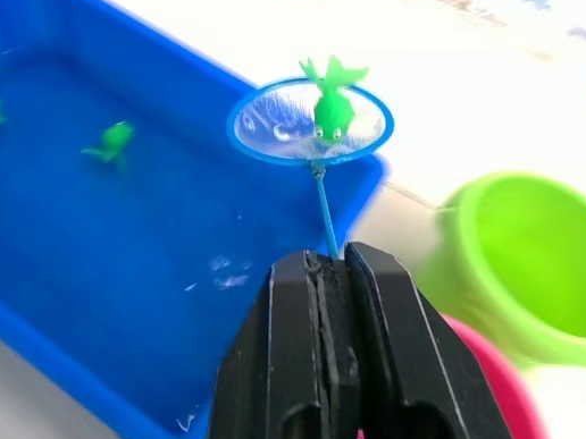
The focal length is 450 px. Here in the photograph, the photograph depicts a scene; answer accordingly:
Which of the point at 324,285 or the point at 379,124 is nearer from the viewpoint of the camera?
the point at 324,285

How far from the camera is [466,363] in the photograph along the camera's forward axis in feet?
0.198

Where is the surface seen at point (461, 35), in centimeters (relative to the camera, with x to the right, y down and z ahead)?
(20.5, -22.4, 53.3)

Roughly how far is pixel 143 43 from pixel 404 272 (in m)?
0.276

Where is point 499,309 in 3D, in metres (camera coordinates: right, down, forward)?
(0.102, 0.044, 0.215)

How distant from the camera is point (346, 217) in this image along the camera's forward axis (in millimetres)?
238

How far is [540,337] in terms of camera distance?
21.1 cm

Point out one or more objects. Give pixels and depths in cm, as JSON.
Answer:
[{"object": "green fish", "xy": [333, 104], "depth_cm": 19.5}]

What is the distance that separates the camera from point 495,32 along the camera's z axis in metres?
0.549

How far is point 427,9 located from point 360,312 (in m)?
0.575

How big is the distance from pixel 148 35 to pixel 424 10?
0.392 meters

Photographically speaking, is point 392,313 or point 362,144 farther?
point 362,144

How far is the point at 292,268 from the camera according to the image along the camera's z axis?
7.5 cm

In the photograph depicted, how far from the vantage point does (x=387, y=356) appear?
0.061m

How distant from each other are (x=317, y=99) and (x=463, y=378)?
0.520ft

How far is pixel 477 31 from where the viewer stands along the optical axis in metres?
0.544

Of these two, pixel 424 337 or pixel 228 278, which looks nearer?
pixel 424 337

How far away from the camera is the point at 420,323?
6.4cm
